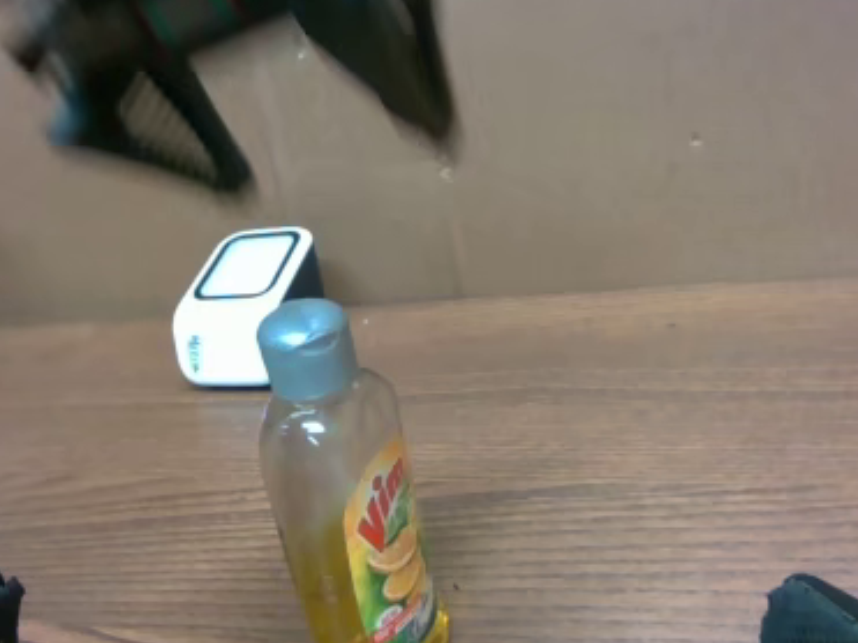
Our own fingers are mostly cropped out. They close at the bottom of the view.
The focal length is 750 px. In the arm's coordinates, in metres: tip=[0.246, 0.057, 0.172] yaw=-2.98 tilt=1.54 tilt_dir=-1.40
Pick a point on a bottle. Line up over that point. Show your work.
Bottle: pixel (336, 466)
Spot straight below the gripper: below the image
Error right in the image ~ -0.039 m
Error up in the image ~ 0.139 m
Image right, in the arm's axes = (cos(yaw), sin(yaw)) = (cos(-2.98), sin(-2.98)) = (-0.987, -0.161)
Image up, in the arm's axes = (-sin(yaw), cos(yaw)) = (0.161, -0.987)
Move = error right * image right + error up * image up = -0.039 * (-0.987, -0.161) + 0.139 * (0.161, -0.987) = (0.061, -0.131) m
New position = tip + move = (0.246, 0.057) + (0.061, -0.131) = (0.307, -0.074) m
Distance to move = sqrt(0.061**2 + (-0.131)**2) = 0.145 m
Lined up before moving (within 0.02 m)? 0.145 >= 0.02, so no
